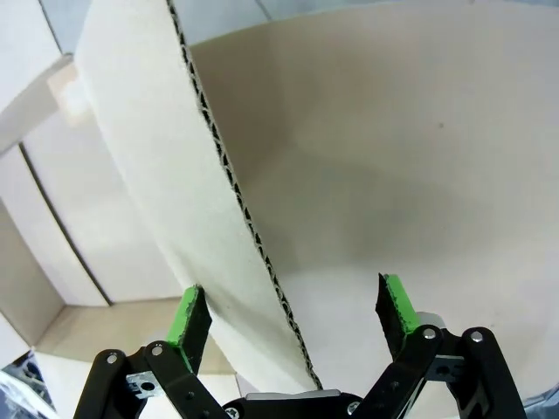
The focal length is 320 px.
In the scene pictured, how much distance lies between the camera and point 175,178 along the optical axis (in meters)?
0.122

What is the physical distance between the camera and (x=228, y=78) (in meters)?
0.221

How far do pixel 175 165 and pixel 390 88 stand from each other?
0.543 feet

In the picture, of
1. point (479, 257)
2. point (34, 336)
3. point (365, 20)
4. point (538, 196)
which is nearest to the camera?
point (365, 20)

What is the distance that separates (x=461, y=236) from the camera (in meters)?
0.251

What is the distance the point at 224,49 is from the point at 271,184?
11.4 cm

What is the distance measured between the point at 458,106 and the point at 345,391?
386 millimetres

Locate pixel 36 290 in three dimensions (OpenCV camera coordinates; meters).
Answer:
(-0.367, 0.112, 0.367)

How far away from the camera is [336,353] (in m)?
0.353

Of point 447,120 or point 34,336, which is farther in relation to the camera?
point 34,336

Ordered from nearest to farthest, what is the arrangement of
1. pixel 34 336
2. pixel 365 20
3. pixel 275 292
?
pixel 275 292 < pixel 365 20 < pixel 34 336

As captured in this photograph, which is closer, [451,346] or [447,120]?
[451,346]

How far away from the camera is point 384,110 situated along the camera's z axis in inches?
8.43

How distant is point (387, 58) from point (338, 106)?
52mm

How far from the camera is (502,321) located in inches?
11.50

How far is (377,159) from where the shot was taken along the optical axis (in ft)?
0.765

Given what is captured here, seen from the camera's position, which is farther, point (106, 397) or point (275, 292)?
point (275, 292)

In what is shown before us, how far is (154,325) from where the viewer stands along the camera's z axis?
0.322m

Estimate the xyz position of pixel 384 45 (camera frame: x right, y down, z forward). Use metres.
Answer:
(0.073, -0.119, 0.191)

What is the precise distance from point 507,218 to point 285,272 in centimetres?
21.7

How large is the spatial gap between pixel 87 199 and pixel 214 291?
24.3cm

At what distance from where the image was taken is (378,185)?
243mm

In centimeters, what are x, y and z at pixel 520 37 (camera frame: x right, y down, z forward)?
(18.2, -13.5, 16.1)
